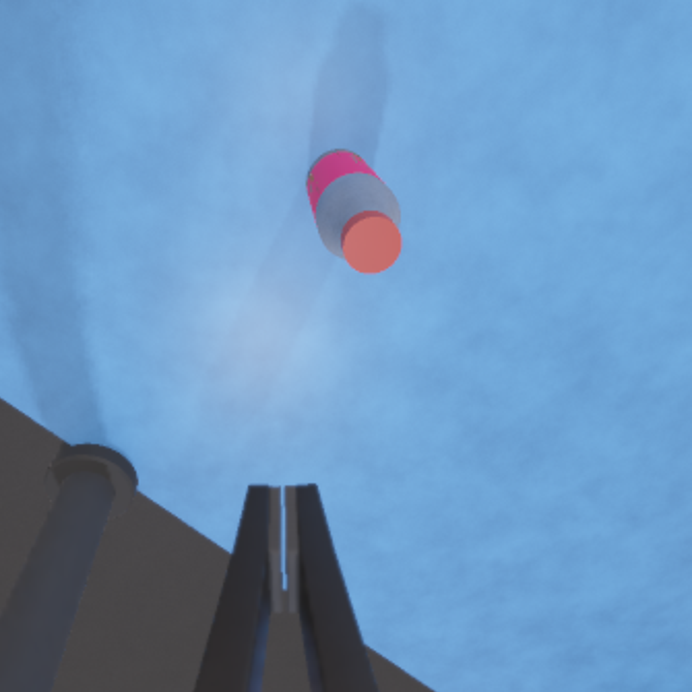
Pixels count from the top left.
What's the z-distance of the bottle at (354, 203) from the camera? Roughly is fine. The depth at the bottle at (354, 203) is 12 inches.
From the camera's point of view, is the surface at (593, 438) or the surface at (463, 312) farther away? Of the surface at (463, 312) and the surface at (593, 438), the camera is farther from the surface at (593, 438).
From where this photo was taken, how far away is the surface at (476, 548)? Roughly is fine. From the lens, the surface at (476, 548) is about 25 inches away.
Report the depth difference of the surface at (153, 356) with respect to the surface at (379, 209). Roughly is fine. From the viewpoint, the surface at (153, 356) is farther than the surface at (379, 209) by approximately 7 inches.
